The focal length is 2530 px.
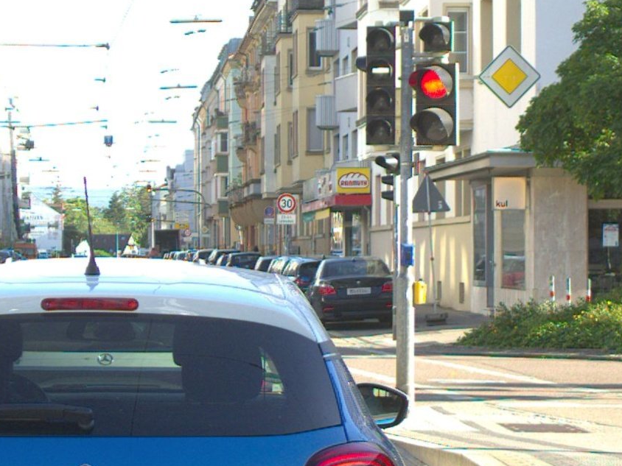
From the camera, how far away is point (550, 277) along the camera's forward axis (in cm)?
4940

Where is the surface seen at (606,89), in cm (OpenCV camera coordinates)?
(456, -220, 3940)

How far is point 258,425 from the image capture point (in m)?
6.02

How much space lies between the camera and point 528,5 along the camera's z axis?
52.2m

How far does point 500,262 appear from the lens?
56.5 m

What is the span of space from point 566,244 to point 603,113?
8.67m

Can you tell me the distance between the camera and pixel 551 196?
4897 cm

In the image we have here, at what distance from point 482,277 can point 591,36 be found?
11.9 m

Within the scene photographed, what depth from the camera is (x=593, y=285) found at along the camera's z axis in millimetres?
48540

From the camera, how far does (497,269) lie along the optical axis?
5651 centimetres

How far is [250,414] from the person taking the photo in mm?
5969

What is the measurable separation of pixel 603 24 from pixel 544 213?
8865 mm

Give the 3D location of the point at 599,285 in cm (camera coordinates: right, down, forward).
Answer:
(550, 100, 4856)

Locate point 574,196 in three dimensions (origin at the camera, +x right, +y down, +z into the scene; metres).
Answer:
(5.02, -0.69, 48.55)

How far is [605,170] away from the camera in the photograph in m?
40.7
